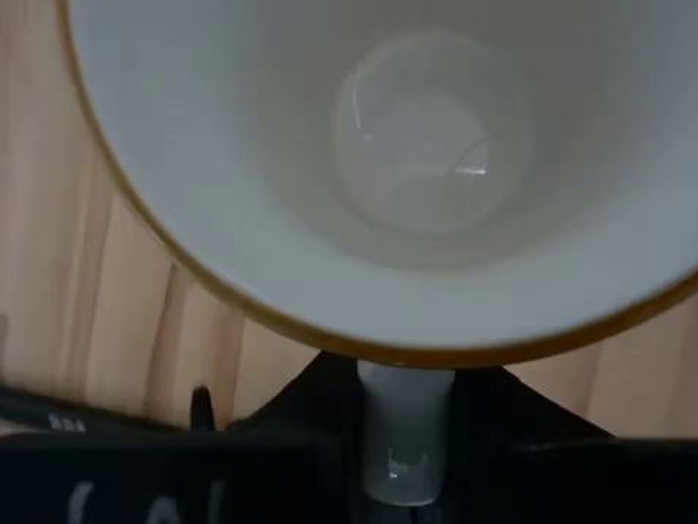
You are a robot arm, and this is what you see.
depth diff the spot at pixel (31, 95) - the spot at pixel (697, 179) = 27.9 centimeters
sensor-to-spot at pixel (352, 406) distance = 7.0 centimeters
camera-nearest of the spot at pixel (690, 303) and the spot at pixel (86, 316) = the spot at pixel (690, 303)
straight-line distance the spot at pixel (21, 207) to the spot at pixel (697, 179) = 40.5 centimeters
the spot at pixel (21, 207) depth estimate = 34.6 centimeters
